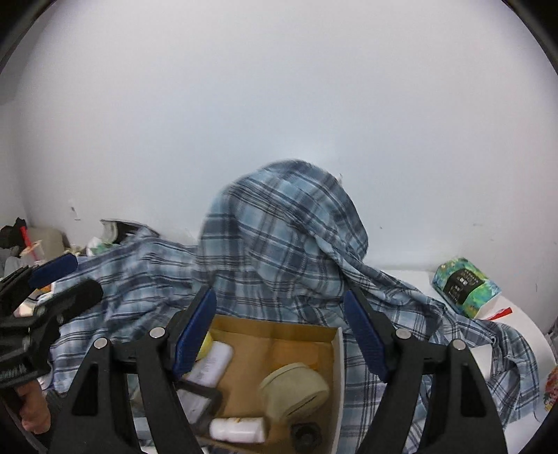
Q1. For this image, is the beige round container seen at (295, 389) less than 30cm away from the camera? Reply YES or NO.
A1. YES.

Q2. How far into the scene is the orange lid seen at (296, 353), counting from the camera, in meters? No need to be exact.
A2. Around 0.27m.

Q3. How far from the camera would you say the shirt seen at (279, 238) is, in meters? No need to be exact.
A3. The camera is 0.28m from the shirt seen at (279, 238).

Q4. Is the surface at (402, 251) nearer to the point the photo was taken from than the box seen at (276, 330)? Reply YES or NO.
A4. NO.

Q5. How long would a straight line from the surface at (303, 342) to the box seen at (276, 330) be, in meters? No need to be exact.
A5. I get 0.05m.

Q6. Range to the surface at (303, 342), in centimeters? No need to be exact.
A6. That's 29cm.

